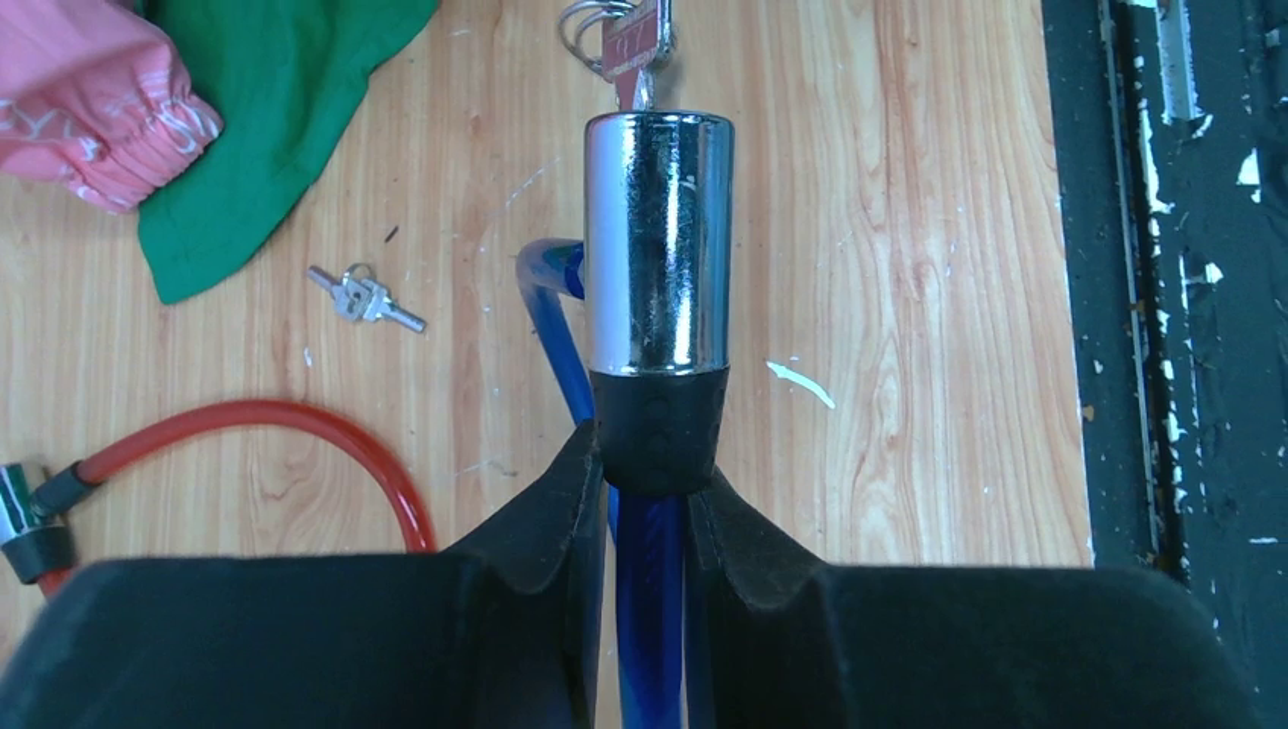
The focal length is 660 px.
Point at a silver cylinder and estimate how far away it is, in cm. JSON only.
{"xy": [659, 152], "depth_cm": 9.4}
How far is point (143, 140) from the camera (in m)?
0.321
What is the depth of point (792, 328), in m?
0.287
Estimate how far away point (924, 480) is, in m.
0.272
